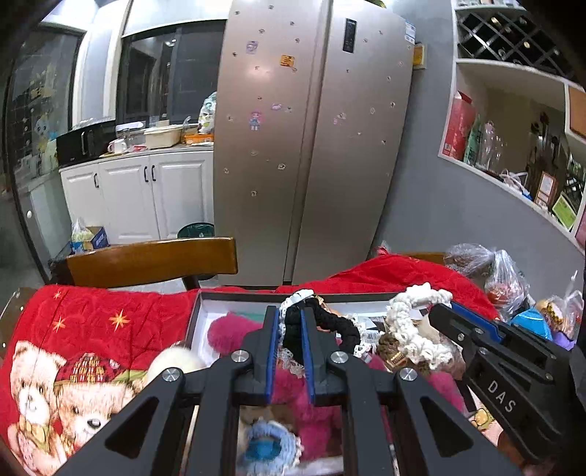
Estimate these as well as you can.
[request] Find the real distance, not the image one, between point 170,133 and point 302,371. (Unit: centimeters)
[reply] 157.0 centimeters
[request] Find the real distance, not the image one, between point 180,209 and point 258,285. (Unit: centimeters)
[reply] 74.7 centimeters
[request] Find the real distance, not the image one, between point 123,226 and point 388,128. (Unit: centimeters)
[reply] 184.6 centimeters
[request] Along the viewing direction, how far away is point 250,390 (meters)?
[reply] 0.067 meters
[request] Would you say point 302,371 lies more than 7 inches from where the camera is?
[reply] nope
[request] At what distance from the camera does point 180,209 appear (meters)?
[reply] 1.402 meters
